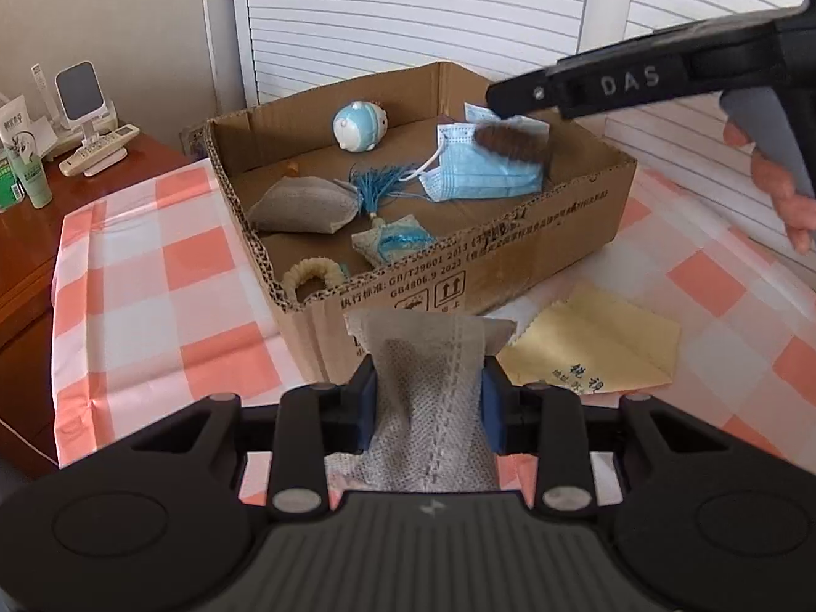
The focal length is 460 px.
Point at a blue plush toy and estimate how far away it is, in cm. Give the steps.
Position in the image: (359, 128)
Edge pixels: (332, 126), (387, 126)
Apparent size = 387 − 332 = 55 px
True size ≈ 5.0 cm
Depth = focal length × true size / apparent size = 460 × 5.0 / 55 = 41.8 cm
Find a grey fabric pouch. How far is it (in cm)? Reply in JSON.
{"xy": [431, 386], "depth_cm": 13.5}
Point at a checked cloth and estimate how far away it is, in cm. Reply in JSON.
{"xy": [148, 287], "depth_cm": 29.7}
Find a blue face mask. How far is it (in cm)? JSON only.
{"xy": [487, 167], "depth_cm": 34.7}
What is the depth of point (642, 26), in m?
0.428
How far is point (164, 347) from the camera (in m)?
0.259
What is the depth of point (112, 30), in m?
0.645
